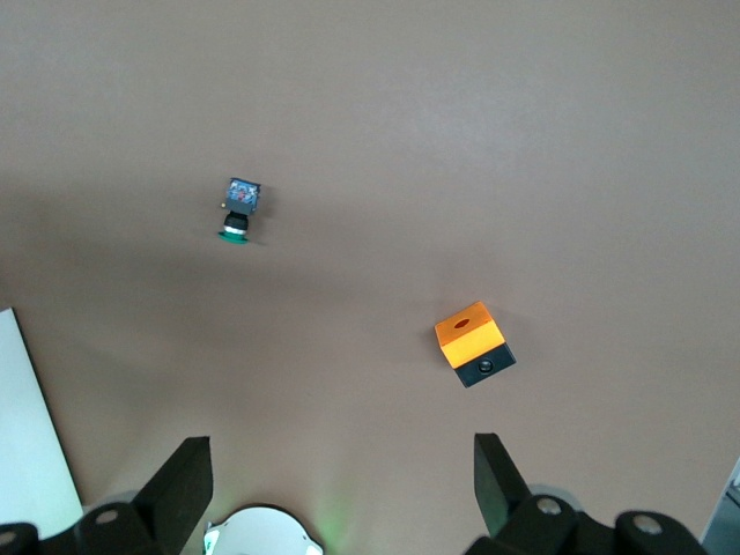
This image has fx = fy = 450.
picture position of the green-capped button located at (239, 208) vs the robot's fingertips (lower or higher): Higher.
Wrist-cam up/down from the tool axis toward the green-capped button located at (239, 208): Up.
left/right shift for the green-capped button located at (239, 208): Left by 5.8 in.
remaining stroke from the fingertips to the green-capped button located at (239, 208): 15.8 in.
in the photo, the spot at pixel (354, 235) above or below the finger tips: Above.
